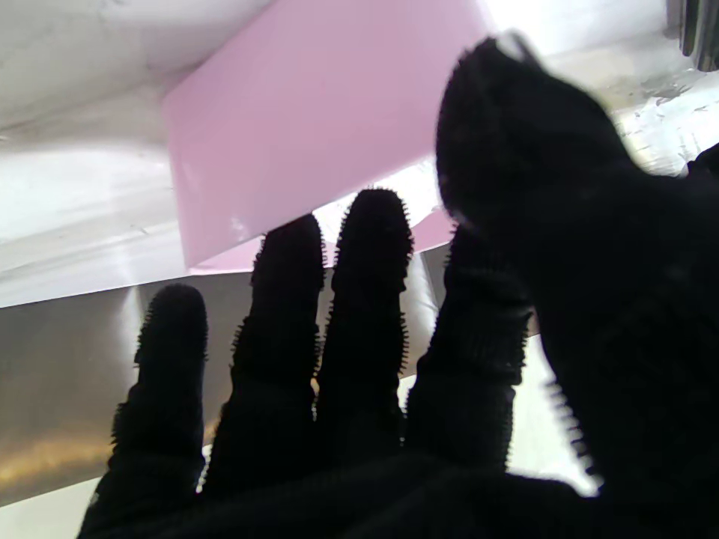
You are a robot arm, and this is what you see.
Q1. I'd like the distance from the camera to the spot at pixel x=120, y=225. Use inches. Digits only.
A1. 9.5

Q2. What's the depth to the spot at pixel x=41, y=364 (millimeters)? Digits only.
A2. 358

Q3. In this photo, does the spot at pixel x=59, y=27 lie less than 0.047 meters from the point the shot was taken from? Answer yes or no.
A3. No.

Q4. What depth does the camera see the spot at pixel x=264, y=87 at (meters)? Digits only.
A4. 0.112

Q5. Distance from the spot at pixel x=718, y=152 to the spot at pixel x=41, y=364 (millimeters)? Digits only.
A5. 532

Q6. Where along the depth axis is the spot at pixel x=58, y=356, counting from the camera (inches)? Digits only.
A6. 14.4

